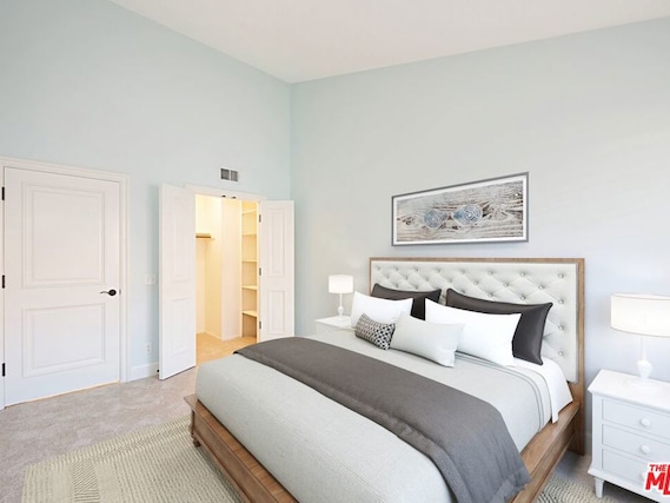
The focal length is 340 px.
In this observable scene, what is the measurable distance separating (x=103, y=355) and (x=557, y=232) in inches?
168

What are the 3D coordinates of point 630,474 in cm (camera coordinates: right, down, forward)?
(161, 122, 191)

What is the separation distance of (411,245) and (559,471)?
208cm

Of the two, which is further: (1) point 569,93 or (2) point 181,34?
(2) point 181,34

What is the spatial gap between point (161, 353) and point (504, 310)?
3.29 metres

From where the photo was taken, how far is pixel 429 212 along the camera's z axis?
337 centimetres

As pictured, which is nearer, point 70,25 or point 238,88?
point 70,25

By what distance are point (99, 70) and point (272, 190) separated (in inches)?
89.0

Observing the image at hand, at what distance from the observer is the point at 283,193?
15.9ft

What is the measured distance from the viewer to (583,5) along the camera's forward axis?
231 centimetres

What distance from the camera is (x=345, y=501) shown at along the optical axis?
117 centimetres

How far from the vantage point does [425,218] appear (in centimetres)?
340

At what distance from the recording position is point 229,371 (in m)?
2.09

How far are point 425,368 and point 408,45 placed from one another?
289cm

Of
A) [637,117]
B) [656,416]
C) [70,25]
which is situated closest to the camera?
[656,416]

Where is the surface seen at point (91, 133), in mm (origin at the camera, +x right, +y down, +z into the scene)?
(-2372, -1145, 3205)

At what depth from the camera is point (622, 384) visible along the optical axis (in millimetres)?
2108

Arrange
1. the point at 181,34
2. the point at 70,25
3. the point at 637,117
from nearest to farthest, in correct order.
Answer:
the point at 637,117 → the point at 70,25 → the point at 181,34

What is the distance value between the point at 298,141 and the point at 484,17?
2711 mm

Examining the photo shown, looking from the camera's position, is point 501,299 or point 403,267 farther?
point 403,267

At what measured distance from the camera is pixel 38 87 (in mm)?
2914

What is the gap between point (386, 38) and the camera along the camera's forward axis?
126 inches

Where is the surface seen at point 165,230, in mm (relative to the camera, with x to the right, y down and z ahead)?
(-1807, -226, 3533)
